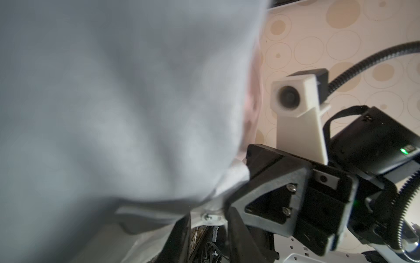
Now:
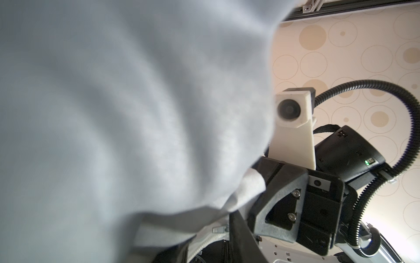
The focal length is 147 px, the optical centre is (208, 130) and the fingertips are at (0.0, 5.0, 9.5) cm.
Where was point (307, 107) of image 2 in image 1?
[307, 93]
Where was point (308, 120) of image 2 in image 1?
[310, 108]
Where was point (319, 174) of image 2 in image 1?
[327, 169]
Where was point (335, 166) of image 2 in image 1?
[361, 157]
